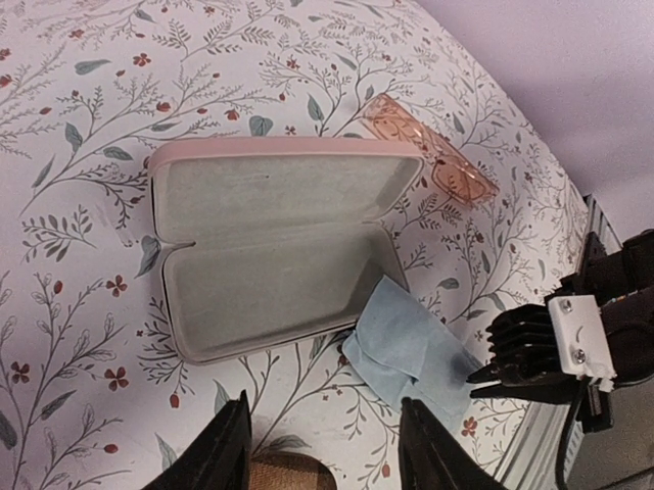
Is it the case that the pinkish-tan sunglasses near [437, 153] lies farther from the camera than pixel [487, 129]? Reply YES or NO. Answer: NO
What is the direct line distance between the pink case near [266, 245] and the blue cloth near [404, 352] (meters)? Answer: 0.119 meters
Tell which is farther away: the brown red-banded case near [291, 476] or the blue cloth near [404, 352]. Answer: the blue cloth
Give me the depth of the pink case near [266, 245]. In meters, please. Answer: 0.226 meters
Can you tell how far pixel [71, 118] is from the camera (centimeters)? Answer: 20.0 centimeters
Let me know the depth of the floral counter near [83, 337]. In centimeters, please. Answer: 16.2 centimeters
